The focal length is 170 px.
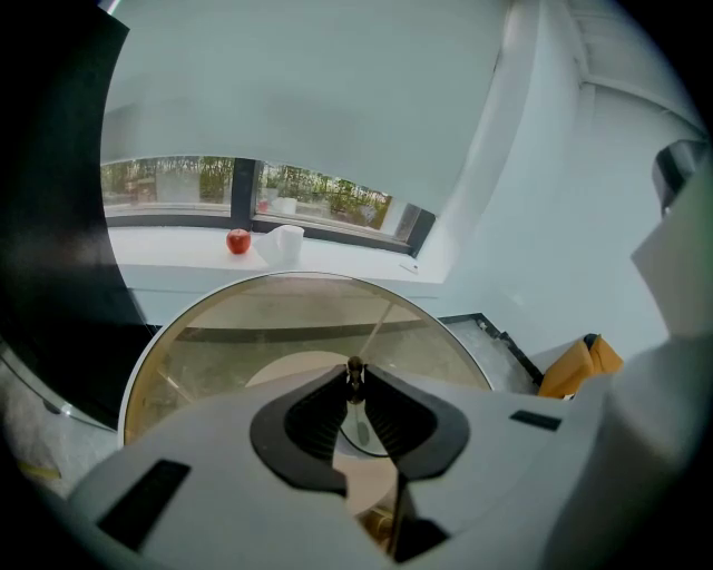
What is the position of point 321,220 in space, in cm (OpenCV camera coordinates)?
(-18.5, -33.5, 83.9)

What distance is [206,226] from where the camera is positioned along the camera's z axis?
540 millimetres

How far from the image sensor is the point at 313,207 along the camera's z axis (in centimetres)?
82.3

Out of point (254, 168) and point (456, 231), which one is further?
point (456, 231)

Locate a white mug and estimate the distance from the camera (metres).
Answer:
(284, 241), 0.502 metres

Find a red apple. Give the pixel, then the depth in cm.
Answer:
(237,241), 45.3 cm

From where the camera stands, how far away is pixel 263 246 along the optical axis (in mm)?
473

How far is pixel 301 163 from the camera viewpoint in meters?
0.472

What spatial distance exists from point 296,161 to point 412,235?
0.746 m

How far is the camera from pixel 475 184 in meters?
0.629

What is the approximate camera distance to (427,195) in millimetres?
696

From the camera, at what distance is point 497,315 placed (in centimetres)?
129.6

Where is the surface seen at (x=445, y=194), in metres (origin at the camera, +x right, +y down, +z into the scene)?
(0.437, -0.450, 0.720)

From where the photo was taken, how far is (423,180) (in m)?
0.645

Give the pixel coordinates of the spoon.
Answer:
[354,385]

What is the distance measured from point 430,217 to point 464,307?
0.739 metres

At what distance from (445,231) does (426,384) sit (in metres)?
0.904

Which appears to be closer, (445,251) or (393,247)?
(445,251)

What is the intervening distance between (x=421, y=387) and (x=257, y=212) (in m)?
0.860

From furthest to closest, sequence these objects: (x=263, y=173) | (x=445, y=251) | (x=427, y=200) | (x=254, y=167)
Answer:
(x=445, y=251), (x=427, y=200), (x=263, y=173), (x=254, y=167)
